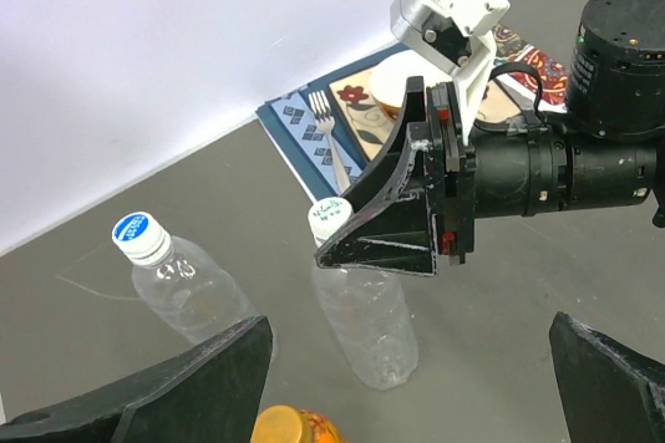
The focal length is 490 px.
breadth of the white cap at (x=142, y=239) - 0.037 m.
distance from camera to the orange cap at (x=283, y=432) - 0.339 m.
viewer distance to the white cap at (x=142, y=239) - 0.330 m.
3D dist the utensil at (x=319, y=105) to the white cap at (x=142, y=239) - 0.434 m.
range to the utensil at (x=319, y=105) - 0.704 m.
